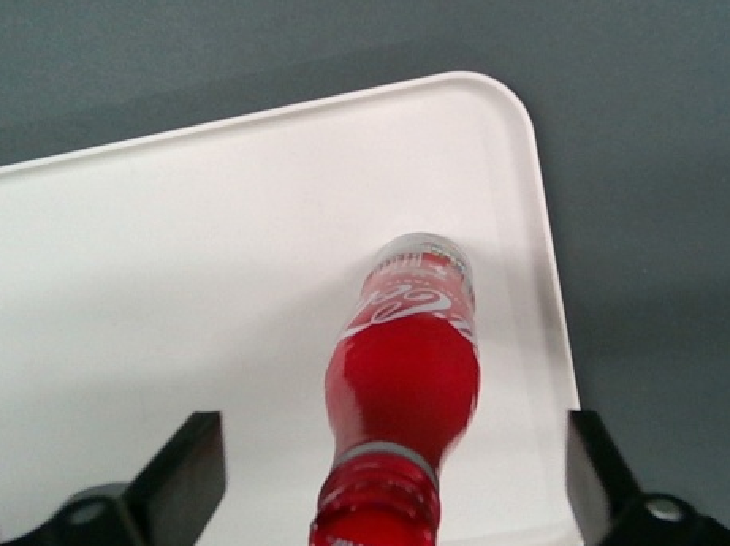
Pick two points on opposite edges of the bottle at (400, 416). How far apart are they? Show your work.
Actual span ≈ 4.3 cm
Opposite edges: (326, 398), (461, 432)
Span in pixels = √((461 − 326)² + (432 − 398)²) = 139 px
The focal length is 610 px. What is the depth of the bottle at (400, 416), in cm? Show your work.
Distance from the camera = focal length × actual span / span in pixels = 610 × 4.3 / 139 = 18.9 cm
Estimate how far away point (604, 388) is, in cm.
32.2
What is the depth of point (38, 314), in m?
0.321
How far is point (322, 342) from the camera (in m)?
0.319
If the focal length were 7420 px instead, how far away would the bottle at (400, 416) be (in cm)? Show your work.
Distance from the camera = focal length × actual span / span in pixels = 7420 × 4.3 / 139 = 229.5 cm
